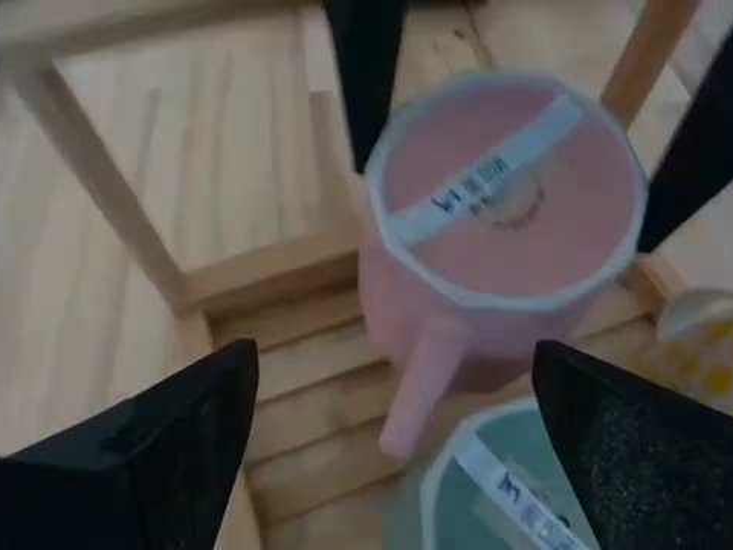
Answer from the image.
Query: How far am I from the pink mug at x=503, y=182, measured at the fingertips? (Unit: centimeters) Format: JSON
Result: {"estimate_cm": 6}
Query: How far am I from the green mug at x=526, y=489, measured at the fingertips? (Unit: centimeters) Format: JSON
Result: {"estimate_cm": 5}
